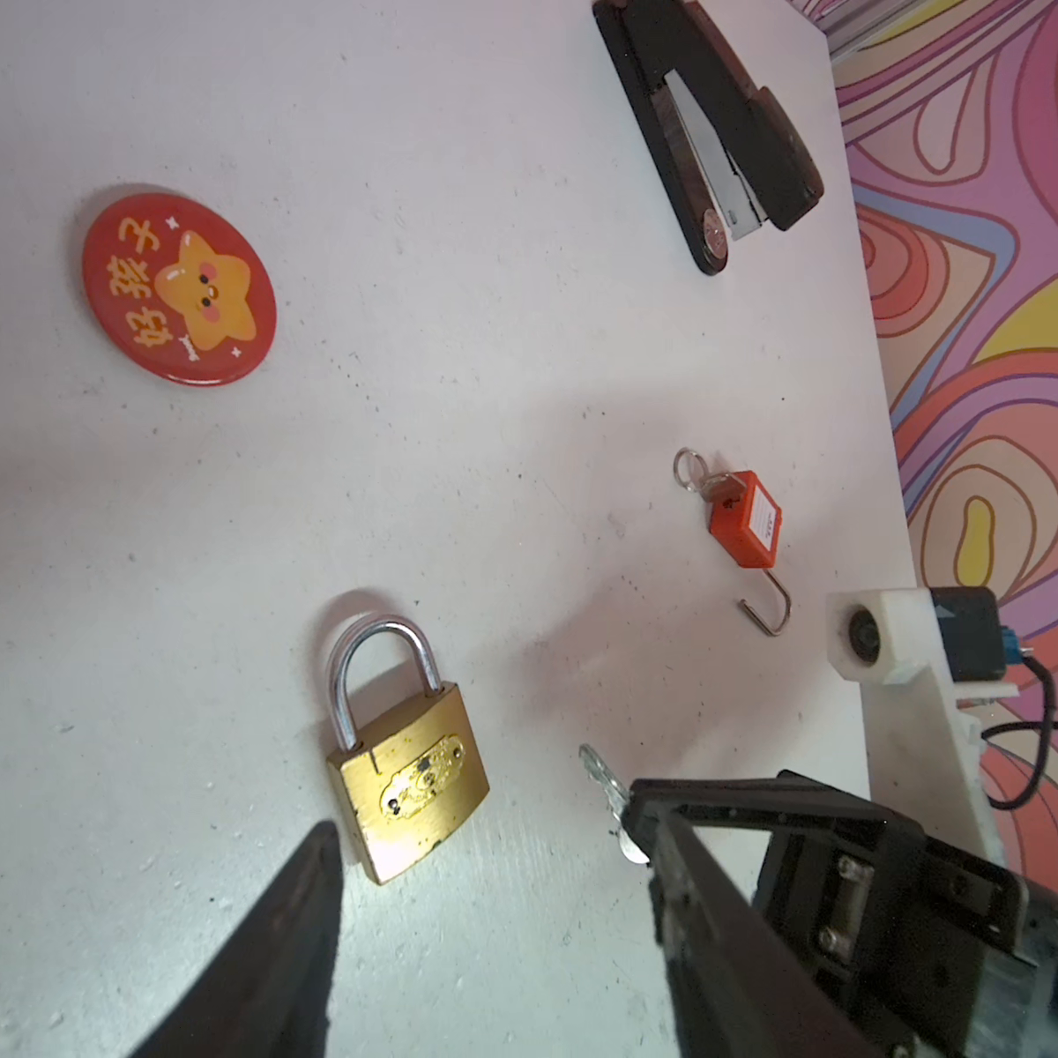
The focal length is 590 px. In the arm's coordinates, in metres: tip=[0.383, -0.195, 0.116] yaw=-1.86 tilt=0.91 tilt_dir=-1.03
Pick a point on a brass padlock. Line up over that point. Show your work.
Brass padlock: pixel (408, 769)
Spot straight below the gripper: (254, 755)
Gap right in the image ≈ 0.042 m
Gap up in the image ≈ -0.007 m
Image right, in the arm's axes = (cos(yaw), sin(yaw)) = (cos(-1.86), sin(-1.86)) = (-0.285, -0.958)
Image up, in the arm's axes = (-sin(yaw), cos(yaw)) = (0.958, -0.285)
Move = gap right × image right + gap up × image up = 0.042 × (-0.285, -0.958) + (-0.007) × (0.958, -0.285) = (-0.019, -0.038) m
New position = tip + move = (0.383, -0.195) + (-0.019, -0.038) = (0.364, -0.233) m
Length of the move = √((-0.019)² + (-0.038)²) = 0.042 m
Lined up to begin with (within 0.02 m)? 0.042 ≥ 0.02, so no
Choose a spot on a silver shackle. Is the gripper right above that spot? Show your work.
Silver shackle: pixel (384, 622)
Spot straight below the gripper: (254, 755)
Gap right in the image ≈ 0.036 m
Gap up in the image ≈ 0.035 m
Image right, in the arm's axes = (cos(yaw), sin(yaw)) = (cos(-1.86), sin(-1.86)) = (-0.285, -0.958)
Image up, in the arm's axes = (-sin(yaw), cos(yaw)) = (0.958, -0.285)
Move = gap right × image right + gap up × image up = 0.036 × (-0.285, -0.958) + 0.035 × (0.958, -0.285) = (0.023, -0.044) m
New position = tip + move = (0.383, -0.195) + (0.023, -0.044) = (0.406, -0.239) m
Length of the move = √(0.023² + (-0.044)²) = 0.050 m
Lined up (within 0.02 m)? 0.050 ≥ 0.02, so no
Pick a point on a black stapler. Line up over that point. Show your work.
Black stapler: pixel (726, 145)
Spot straight below the gripper: (254, 755)
Gap right in the image ≈ 0.223 m
Gap up in the image ≈ 0.277 m
Image right, in the arm's axes = (cos(yaw), sin(yaw)) = (cos(-1.86), sin(-1.86)) = (-0.285, -0.958)
Image up, in the arm's axes = (-sin(yaw), cos(yaw)) = (0.958, -0.285)
Move = gap right × image right + gap up × image up = 0.223 × (-0.285, -0.958) + 0.277 × (0.958, -0.285) = (0.202, -0.293) m
New position = tip + move = (0.383, -0.195) + (0.202, -0.293) = (0.585, -0.488) m
Length of the move = √(0.202² + (-0.293)²) = 0.356 m
Lined up to begin with (within 0.02 m)? 0.356 ≥ 0.02, so no
